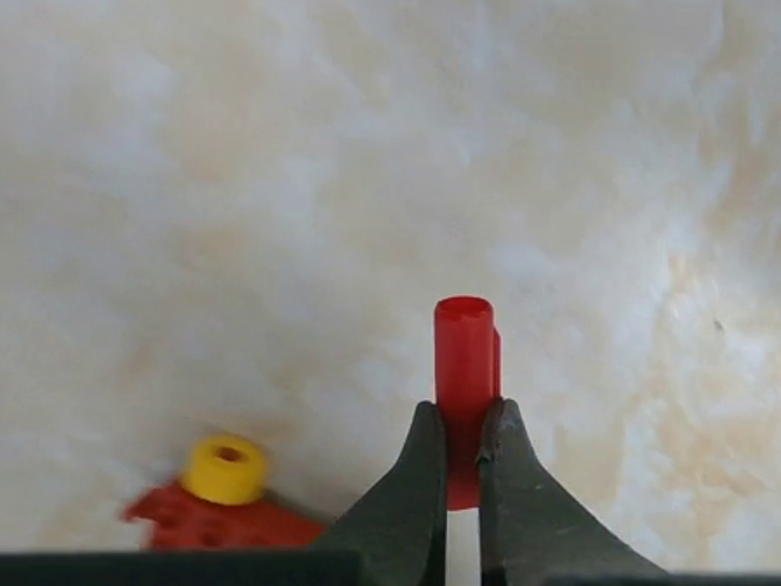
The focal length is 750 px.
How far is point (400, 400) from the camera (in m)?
0.27
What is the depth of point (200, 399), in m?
0.28
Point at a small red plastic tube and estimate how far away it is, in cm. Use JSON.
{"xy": [465, 360], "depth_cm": 13.7}
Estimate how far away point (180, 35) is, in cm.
25.5
